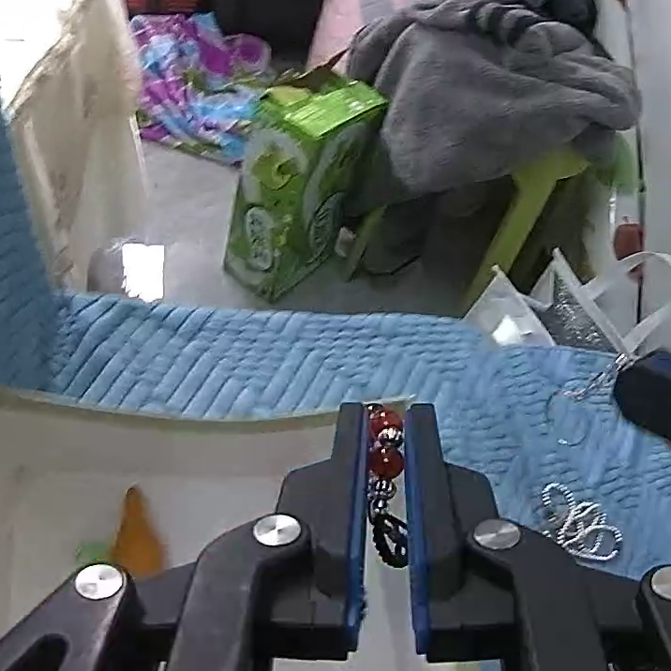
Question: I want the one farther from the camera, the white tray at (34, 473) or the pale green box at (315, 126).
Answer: the pale green box

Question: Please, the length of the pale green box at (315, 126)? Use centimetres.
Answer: 37.5 cm

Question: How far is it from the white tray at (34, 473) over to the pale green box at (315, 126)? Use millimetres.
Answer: 564 mm

